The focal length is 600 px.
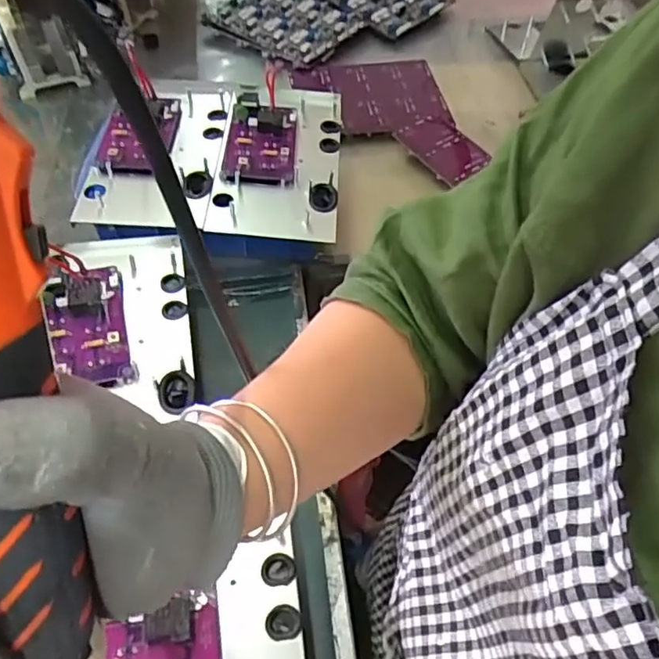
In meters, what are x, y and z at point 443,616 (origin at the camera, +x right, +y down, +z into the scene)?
(0.059, 0.149, 0.311)

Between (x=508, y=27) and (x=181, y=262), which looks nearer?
(x=181, y=262)

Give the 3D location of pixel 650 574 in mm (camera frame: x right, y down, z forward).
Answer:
(99, 75, 184)

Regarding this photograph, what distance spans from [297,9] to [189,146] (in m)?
0.496

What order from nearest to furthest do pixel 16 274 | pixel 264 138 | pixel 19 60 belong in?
pixel 16 274
pixel 264 138
pixel 19 60

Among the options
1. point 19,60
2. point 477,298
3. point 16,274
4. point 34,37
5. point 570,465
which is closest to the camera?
point 16,274

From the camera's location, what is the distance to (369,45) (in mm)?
1039

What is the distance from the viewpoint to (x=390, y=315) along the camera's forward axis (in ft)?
1.023

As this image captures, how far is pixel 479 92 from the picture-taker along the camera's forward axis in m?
0.964

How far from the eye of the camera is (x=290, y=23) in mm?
1042

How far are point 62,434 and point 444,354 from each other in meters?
0.211

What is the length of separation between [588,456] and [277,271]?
588 mm

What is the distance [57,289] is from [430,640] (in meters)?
0.456

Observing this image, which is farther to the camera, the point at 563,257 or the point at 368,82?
the point at 368,82

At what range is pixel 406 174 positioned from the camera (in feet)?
2.844

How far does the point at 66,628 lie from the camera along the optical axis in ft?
0.561

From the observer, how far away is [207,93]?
2.561 feet

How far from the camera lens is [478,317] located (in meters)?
0.286

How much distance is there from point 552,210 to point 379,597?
0.460 m

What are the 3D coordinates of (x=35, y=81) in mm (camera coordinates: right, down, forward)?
(-455, -385, 923)

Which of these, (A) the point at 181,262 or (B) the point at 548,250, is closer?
(B) the point at 548,250

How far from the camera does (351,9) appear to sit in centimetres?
106.8

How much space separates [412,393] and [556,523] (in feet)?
0.377
